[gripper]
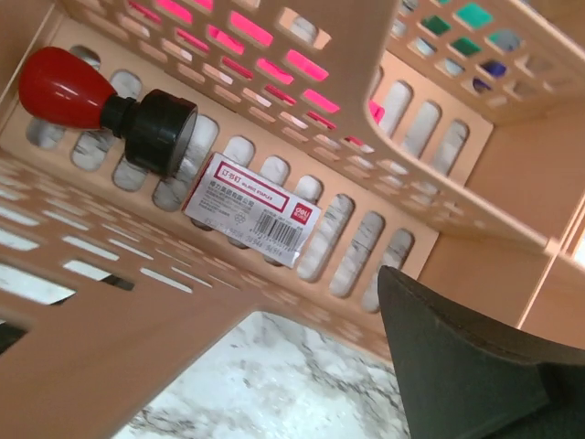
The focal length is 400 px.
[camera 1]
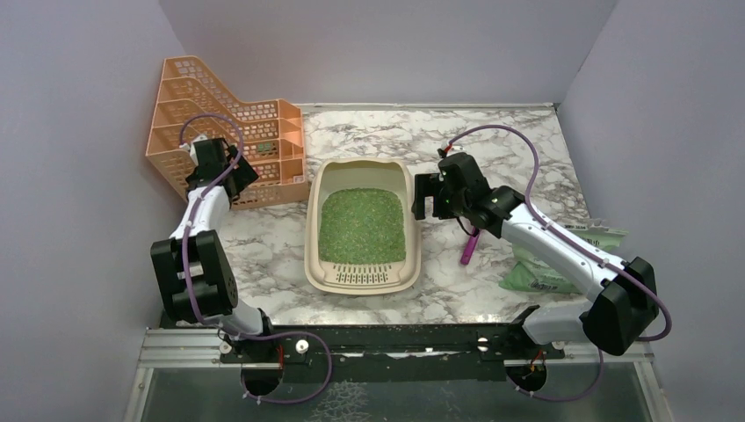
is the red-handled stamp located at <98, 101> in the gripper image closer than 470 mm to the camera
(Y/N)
Y
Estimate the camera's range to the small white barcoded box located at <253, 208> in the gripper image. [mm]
About 229 mm
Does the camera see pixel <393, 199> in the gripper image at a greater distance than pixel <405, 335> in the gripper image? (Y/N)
Y
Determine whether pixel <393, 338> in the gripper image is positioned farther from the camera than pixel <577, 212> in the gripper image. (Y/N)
N
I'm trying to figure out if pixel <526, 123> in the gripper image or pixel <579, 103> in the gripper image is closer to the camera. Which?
Pixel <579, 103> in the gripper image
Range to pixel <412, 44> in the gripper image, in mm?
About 235 mm
